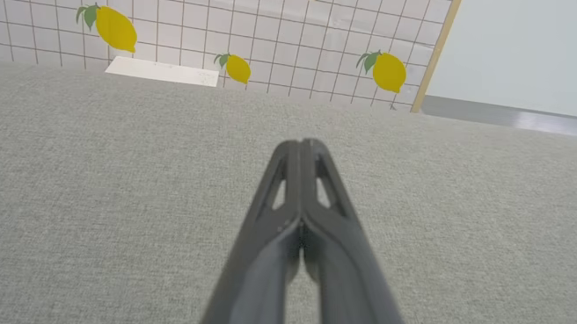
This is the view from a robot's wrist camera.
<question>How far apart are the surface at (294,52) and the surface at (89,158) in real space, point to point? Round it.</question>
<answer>67cm</answer>
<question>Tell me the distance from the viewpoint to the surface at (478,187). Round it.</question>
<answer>34cm</answer>
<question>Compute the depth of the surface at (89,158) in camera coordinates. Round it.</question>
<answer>29cm</answer>
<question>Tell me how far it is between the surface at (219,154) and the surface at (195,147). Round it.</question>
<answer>2cm</answer>
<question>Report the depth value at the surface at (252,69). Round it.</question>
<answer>92cm</answer>
